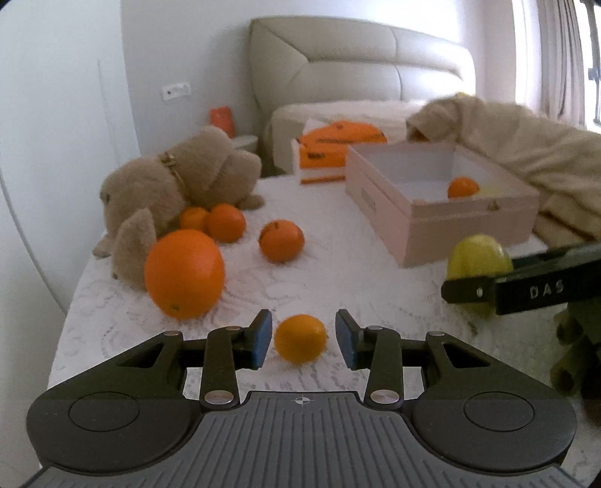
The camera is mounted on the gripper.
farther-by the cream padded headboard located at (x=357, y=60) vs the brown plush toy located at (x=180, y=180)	1089 mm
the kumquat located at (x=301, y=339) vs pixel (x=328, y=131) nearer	The kumquat located at (x=301, y=339)
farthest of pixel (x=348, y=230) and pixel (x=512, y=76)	Pixel (x=512, y=76)
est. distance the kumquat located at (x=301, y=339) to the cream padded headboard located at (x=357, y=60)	1737 mm
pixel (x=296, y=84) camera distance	1331 mm
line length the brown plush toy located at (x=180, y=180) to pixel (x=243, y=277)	146 mm
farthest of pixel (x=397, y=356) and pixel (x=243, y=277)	Pixel (x=243, y=277)
